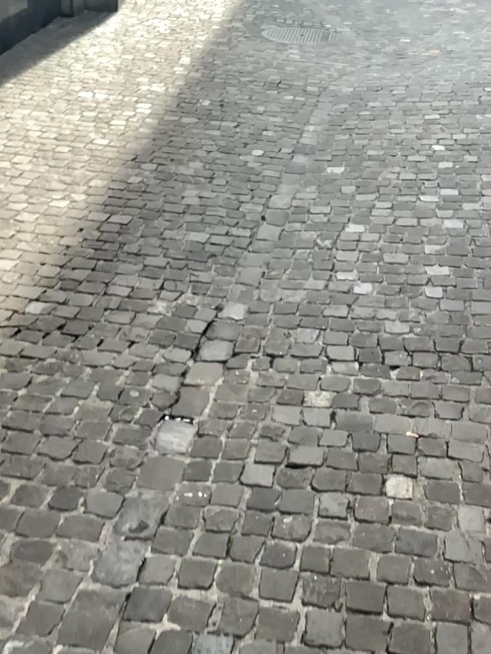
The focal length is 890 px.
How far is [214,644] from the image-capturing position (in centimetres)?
191

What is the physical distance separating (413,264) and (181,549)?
188 centimetres

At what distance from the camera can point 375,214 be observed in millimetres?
4102

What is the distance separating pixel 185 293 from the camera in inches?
135

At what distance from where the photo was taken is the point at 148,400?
277 cm

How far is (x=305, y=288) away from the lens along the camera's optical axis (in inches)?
136

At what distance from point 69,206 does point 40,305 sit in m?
1.02

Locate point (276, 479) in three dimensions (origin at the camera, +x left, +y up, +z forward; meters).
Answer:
(-0.09, -0.42, 2.43)

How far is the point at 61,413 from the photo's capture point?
8.83ft

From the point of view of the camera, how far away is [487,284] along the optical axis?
3.46 m

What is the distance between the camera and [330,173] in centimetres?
458

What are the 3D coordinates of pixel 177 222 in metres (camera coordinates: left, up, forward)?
(0.31, 0.47, 4.04)

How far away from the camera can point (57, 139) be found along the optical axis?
5017 millimetres

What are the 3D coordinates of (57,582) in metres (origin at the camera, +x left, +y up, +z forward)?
(0.44, -0.60, 2.07)
